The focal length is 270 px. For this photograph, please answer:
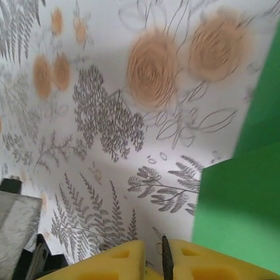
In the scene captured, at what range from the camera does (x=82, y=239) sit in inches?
9.44

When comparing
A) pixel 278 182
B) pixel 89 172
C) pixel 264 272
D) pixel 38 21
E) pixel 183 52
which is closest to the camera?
pixel 264 272

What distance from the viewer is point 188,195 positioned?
0.455ft

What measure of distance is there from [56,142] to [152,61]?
0.143 metres

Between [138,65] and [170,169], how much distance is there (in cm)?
6.1

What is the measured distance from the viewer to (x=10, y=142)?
0.359m

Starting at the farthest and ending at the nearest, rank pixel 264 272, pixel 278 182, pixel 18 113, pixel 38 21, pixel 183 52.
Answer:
1. pixel 18 113
2. pixel 38 21
3. pixel 183 52
4. pixel 278 182
5. pixel 264 272

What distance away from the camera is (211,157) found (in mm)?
125

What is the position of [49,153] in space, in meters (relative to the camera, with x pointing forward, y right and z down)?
(0.268, -0.089, 0.014)

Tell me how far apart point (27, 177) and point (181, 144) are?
0.252 m

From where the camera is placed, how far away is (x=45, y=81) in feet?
0.828

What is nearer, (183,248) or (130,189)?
(183,248)

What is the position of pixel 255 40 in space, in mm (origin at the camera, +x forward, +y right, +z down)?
(103, 45, -38)

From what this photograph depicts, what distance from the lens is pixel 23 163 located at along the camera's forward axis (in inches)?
13.02

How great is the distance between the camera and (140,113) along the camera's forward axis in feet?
0.520

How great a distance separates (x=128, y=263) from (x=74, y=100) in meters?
0.167

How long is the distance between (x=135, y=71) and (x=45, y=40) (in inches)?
4.90

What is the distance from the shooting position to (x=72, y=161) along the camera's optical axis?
0.765ft

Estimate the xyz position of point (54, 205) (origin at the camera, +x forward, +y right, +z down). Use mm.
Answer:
(278, -88, 68)

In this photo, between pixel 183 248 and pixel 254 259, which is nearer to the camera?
pixel 183 248

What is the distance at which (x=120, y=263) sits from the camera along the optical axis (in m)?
0.071

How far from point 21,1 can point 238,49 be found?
24.6cm

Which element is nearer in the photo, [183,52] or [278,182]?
[278,182]
